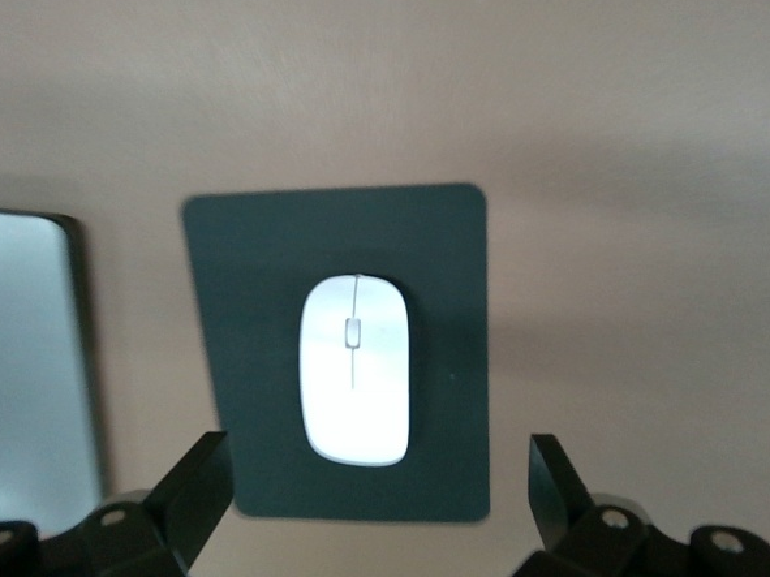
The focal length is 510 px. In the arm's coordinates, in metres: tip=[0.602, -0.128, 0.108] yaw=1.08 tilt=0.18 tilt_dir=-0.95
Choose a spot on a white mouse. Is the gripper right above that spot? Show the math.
White mouse: at (353, 319)
Going straight down, the gripper lands at: (406, 344)
Gap right in the picture ≈ -0.027 m
Gap up in the picture ≈ 0.014 m
Picture right, in the arm's axes = (cos(yaw), sin(yaw)) = (cos(1.08), sin(1.08)) = (0.471, 0.882)
Picture up, in the arm's axes = (-sin(yaw), cos(yaw)) = (-0.882, 0.471)
Move = gap right · picture right + gap up · picture up = -0.027 · (0.471, 0.882) + 0.014 · (-0.882, 0.471) = (-0.025, -0.017) m
Goal = tip + move = (0.602, -0.128) + (-0.025, -0.017) = (0.577, -0.145) m
Length of the move = √((-0.025)² + (-0.017)²) = 0.030 m
Lined up (within 0.02 m)? 0.030 ≥ 0.02, so no
